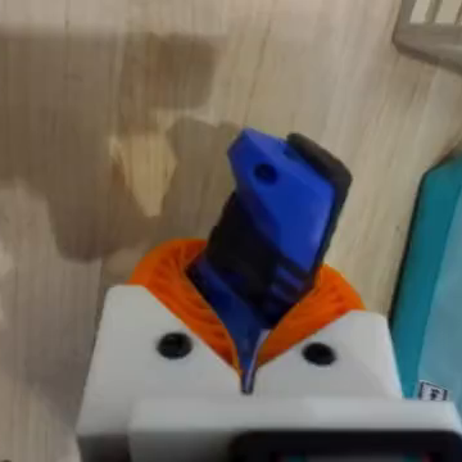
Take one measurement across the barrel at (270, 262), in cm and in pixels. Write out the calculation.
True size ~ 4.1 cm
Opposite edges: (208, 239), (315, 279)
Size in pixels = sqrt((315 - 208)**2 + (279 - 239)**2) = 114 px
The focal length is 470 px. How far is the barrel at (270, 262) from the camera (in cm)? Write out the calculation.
Distance from the camera = focal length * true size / size in pixels = 470 * 4.1 / 114 = 16.9 cm
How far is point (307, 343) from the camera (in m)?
0.15
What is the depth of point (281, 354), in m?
0.14
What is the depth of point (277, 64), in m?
0.23
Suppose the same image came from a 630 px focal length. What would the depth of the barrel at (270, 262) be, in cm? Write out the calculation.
Distance from the camera = focal length * true size / size in pixels = 630 * 4.1 / 114 = 22.7 cm
